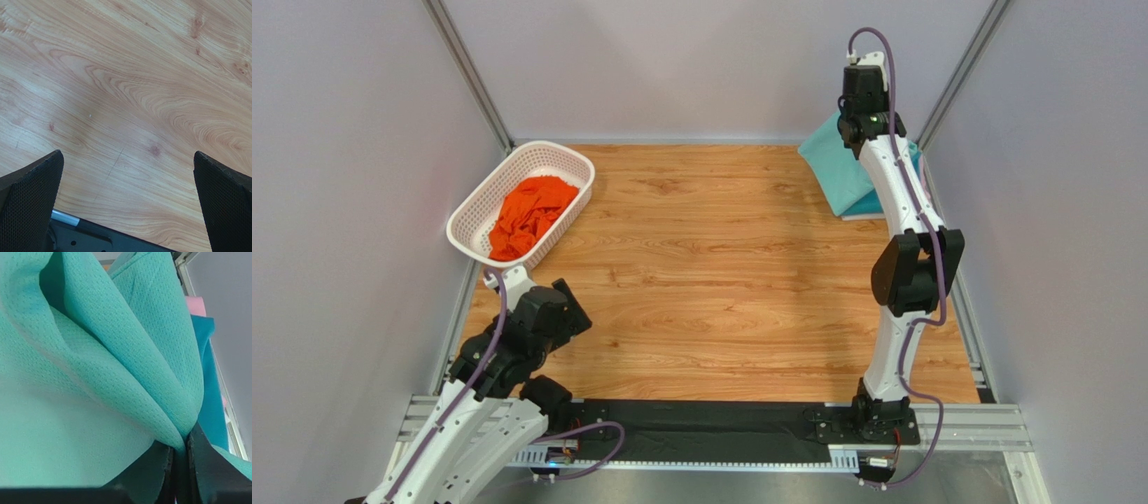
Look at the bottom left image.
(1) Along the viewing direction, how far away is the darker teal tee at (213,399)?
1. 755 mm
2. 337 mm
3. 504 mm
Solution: 2
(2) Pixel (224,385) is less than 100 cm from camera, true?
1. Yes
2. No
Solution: 1
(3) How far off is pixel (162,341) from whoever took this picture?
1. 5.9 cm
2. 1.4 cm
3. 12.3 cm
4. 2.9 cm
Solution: 3
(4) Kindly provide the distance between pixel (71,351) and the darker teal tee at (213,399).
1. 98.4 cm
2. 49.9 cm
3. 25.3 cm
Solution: 3
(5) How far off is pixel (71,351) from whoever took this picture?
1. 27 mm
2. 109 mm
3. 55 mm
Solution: 2
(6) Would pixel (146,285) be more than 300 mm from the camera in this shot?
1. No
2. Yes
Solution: 1
